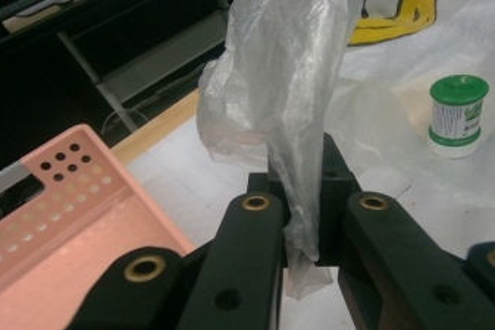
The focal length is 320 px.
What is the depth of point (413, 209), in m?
0.244
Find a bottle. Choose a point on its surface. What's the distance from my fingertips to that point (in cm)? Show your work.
Where the fingertips would meet: pixel (295, 162), depth ≈ 10.8 cm
Bottle: pixel (457, 109), depth ≈ 23.9 cm
Forward = object depth - fingertip depth = 23.9 - 10.8 = 13.1 cm
Right of the fingertips ≈ 12.8 cm
Down from the fingertips ≈ -4.6 cm
Total distance = √(forward² + right² + down²) = √(13.1² + 12.8² + (-4.6)²) = 18.9 cm
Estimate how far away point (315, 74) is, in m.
0.092
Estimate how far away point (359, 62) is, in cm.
39.2
